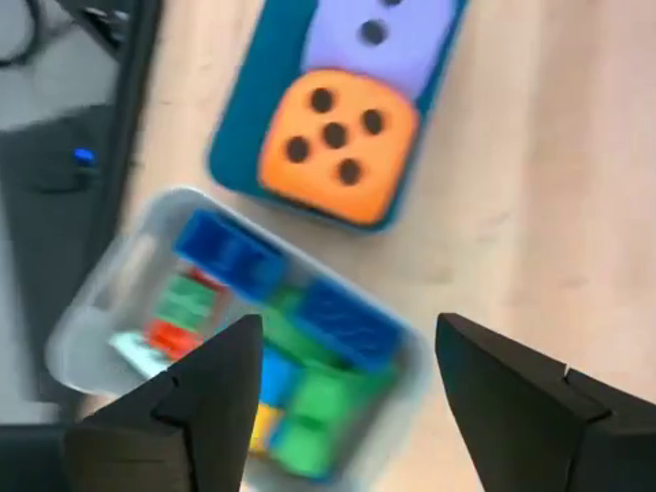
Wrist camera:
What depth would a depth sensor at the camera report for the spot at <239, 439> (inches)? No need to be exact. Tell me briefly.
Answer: Estimated at 3 in.
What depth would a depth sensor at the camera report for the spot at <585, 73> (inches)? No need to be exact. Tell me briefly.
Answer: Estimated at 14 in.
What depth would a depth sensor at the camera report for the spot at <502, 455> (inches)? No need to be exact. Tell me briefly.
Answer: Estimated at 3 in.
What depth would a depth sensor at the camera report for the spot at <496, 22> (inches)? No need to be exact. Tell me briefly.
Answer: Estimated at 14 in.
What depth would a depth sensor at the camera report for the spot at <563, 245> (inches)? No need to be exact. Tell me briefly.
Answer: Estimated at 13 in.
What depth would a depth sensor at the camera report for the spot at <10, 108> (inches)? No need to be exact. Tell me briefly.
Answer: Estimated at 48 in.
